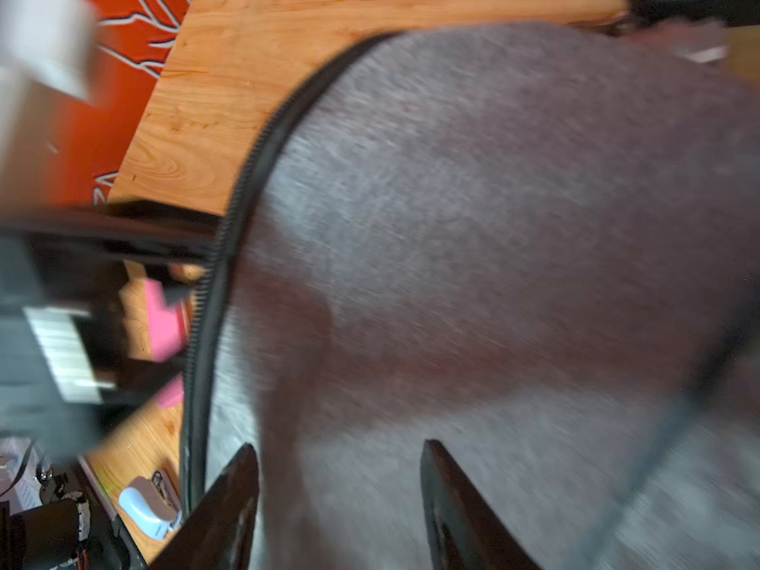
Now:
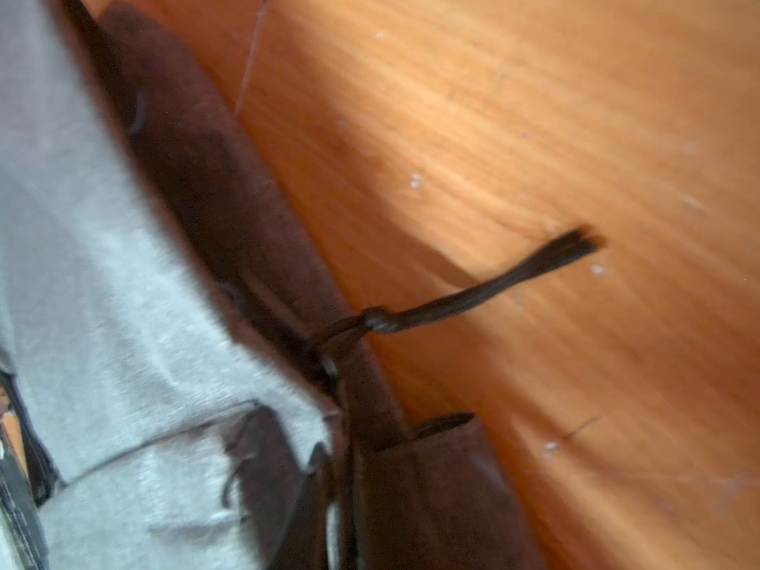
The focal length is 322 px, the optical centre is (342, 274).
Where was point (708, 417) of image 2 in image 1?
out of view
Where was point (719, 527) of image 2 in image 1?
out of view
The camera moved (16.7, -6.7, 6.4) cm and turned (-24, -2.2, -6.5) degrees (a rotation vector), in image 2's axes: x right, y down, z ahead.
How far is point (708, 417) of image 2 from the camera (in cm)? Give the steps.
Same point in image 1: out of view, so can't triangulate
Depth ≈ 8.1 cm
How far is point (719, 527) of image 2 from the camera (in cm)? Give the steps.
Same point in image 1: out of view, so can't triangulate
Depth ≈ 8.2 cm
